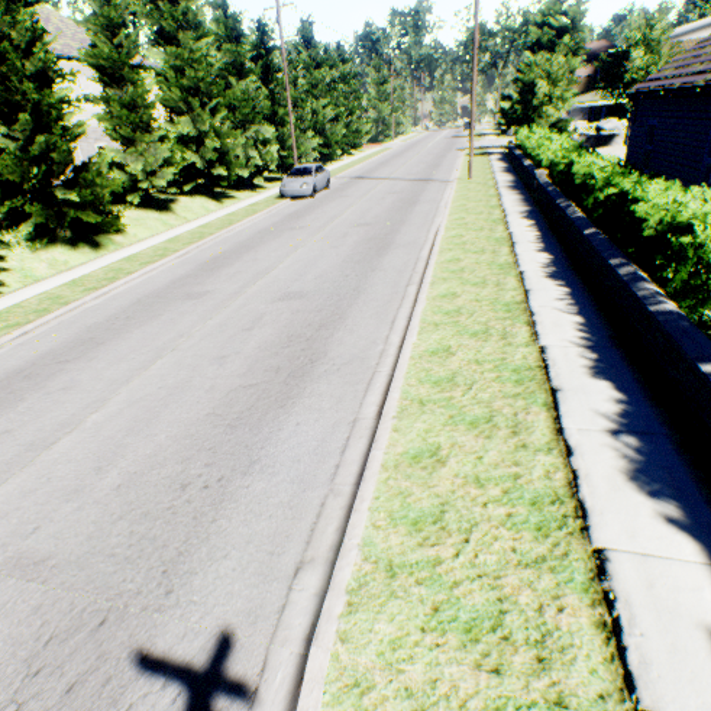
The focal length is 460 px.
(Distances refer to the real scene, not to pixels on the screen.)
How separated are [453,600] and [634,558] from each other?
5.18 ft

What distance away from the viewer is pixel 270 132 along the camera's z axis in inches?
1179

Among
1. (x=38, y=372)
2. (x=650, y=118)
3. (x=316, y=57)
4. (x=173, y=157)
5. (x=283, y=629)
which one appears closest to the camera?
(x=283, y=629)

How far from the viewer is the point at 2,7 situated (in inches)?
513

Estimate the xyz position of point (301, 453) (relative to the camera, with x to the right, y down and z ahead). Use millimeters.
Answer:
(-678, 1211, 5670)

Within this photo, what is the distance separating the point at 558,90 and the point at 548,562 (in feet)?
123

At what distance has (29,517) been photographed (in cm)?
487

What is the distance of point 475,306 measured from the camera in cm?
932

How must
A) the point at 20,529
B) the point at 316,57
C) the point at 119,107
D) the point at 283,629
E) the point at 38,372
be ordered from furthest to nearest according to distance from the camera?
the point at 316,57 → the point at 119,107 → the point at 38,372 → the point at 20,529 → the point at 283,629

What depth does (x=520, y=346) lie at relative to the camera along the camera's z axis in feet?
25.0

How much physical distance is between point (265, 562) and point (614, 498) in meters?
3.36

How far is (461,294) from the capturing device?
996 centimetres

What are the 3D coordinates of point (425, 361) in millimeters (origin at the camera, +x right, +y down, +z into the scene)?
(1058, 89, 7401)

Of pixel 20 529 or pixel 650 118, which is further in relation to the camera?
pixel 650 118

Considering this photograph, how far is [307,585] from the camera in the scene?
404cm

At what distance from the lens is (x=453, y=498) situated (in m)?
4.74

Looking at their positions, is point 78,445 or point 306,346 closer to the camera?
point 78,445

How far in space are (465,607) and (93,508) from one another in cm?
400

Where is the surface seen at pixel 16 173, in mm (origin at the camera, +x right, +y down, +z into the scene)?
(-11007, -5928, 14050)

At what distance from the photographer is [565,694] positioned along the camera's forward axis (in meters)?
3.15

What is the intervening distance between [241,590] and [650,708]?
9.82 ft

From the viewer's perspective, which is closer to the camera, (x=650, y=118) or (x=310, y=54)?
(x=650, y=118)

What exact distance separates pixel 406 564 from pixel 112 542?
2.95 metres
